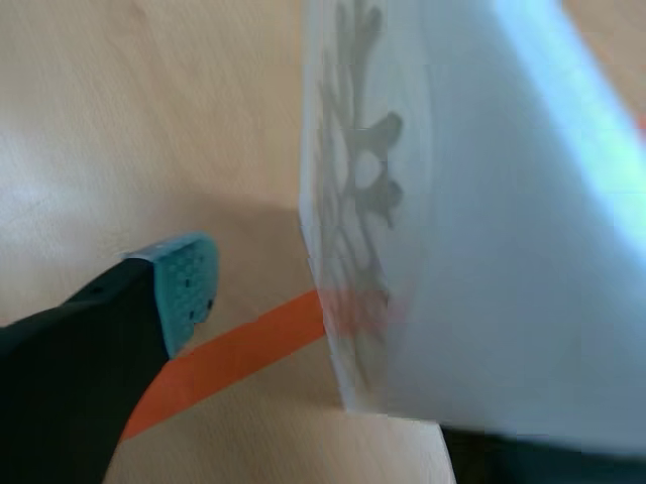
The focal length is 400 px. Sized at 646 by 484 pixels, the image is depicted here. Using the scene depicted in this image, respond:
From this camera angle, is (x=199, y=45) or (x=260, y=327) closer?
(x=260, y=327)

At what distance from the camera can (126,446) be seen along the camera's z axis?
150mm

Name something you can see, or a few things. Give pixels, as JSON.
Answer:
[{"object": "card", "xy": [454, 253]}]

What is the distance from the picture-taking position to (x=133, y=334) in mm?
109

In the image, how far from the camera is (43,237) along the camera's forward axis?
18.3 cm

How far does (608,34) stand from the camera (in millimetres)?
266

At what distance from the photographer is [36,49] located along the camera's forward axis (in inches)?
9.10

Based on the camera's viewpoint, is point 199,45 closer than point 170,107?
No

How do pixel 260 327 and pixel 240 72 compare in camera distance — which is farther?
pixel 240 72

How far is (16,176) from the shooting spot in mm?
195

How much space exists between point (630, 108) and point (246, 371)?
26.7cm

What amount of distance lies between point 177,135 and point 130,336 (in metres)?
0.136

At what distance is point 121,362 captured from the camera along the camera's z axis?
0.105 m

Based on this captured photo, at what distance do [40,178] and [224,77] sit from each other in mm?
112

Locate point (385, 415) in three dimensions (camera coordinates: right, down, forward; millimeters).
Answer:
(22, 70, 157)

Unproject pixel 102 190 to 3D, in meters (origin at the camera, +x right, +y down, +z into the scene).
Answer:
(-0.114, -0.025, 0.196)

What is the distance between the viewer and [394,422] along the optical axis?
0.158 metres

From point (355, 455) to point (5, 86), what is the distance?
26.5 centimetres
